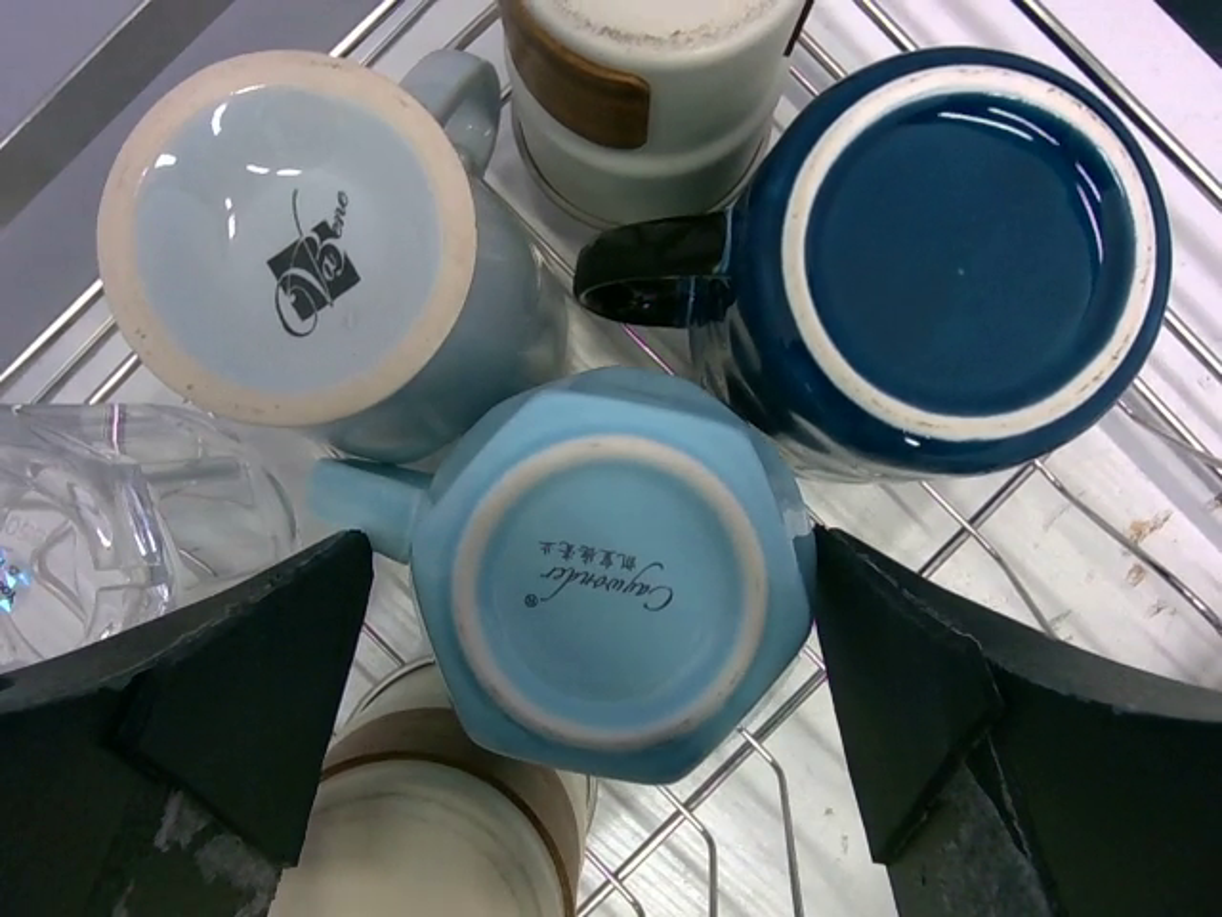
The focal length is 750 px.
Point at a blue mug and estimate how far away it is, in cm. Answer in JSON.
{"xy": [927, 295], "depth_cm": 14.1}
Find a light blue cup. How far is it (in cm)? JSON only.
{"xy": [316, 268], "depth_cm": 13.3}
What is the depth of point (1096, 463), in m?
0.252
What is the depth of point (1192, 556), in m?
0.253
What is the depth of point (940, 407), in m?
0.139
